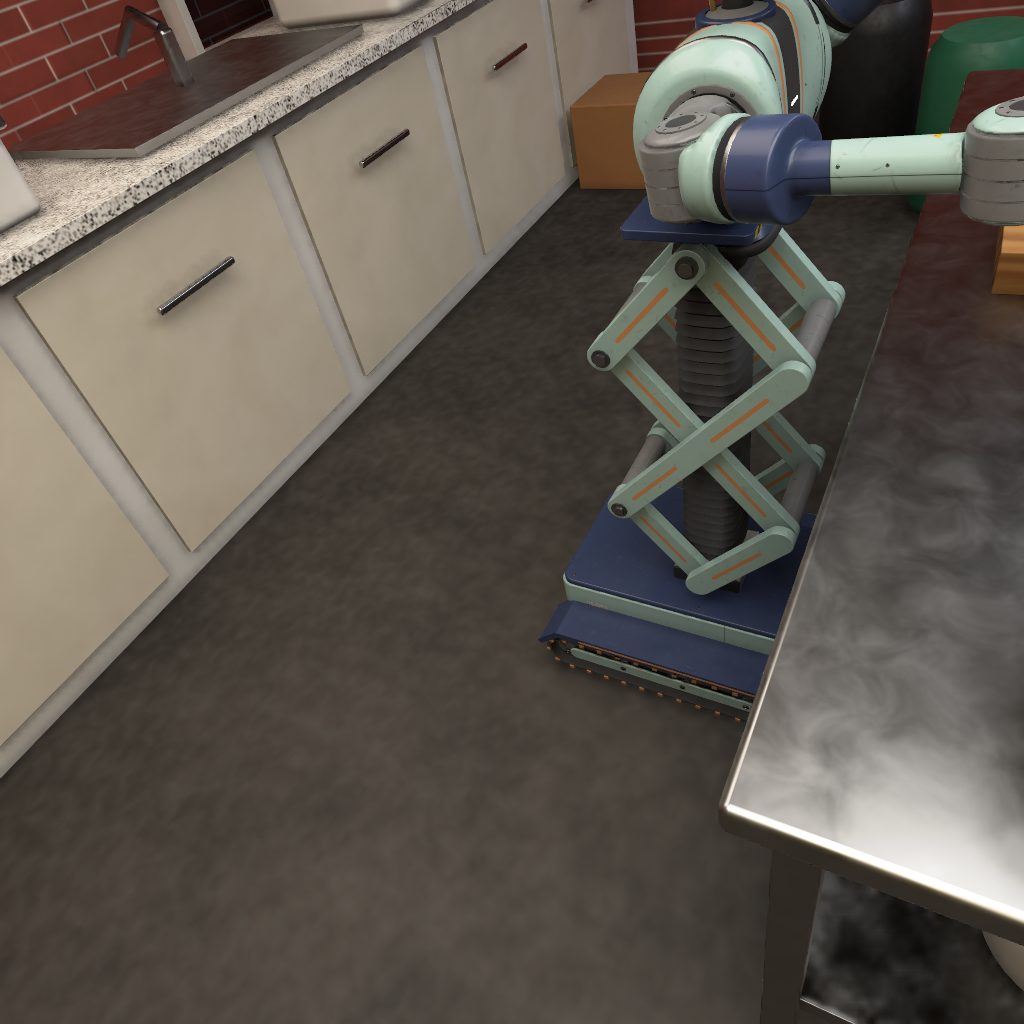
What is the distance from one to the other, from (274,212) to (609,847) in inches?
75.32

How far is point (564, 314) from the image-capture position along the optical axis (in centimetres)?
297.7

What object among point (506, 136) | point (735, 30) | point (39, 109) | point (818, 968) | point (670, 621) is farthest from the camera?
point (506, 136)

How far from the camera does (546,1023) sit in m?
1.312

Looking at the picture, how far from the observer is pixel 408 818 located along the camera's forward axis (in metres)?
1.625

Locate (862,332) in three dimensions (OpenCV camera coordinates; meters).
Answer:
(1.130, -0.579, 2.528)

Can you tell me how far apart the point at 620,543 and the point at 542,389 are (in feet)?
3.270

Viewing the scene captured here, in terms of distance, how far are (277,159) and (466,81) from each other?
3.400 ft

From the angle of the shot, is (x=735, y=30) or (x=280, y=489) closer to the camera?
(x=735, y=30)

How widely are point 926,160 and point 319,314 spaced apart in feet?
6.818

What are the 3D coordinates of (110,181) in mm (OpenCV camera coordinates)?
(-968, -797, 1891)

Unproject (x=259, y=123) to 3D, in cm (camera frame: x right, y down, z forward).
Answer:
(-67.8, -104.4, 210.6)

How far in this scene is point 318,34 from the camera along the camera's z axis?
8.417 feet

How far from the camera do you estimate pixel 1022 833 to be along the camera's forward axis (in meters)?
0.564

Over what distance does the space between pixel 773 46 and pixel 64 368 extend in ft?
5.389

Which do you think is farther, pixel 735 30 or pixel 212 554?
pixel 212 554

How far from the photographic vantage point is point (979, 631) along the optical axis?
687 mm

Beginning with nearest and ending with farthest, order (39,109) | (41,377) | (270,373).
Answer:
(41,377)
(270,373)
(39,109)

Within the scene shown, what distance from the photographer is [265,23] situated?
10.917 ft

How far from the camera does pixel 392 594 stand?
2096 millimetres

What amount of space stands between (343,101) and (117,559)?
1.532 meters

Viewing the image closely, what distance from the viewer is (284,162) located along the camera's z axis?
7.467 ft

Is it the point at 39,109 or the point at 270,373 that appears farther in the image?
the point at 39,109
